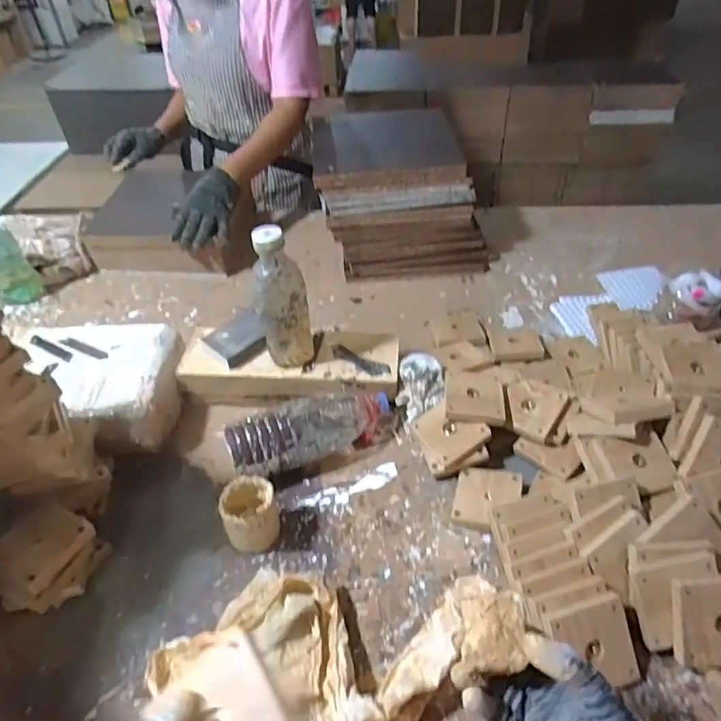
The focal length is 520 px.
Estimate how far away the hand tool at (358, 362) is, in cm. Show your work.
Edges: (332, 347), (390, 373)
Real size across the line of sight ~ 9.8 cm
Size in the image = sqrt((390 - 332)**2 + (373 - 347)**2) = 64 px
Depth = focal length * real size / size in the image = 520 * 9.8 / 64 = 79.6 cm
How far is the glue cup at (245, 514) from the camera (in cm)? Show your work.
Edges: (248, 476), (248, 553)
Real size across the line of sight ~ 9.4 cm
Size in the image = 553 - 476 = 77 px
Depth = focal length * real size / size in the image = 520 * 9.4 / 77 = 63.5 cm
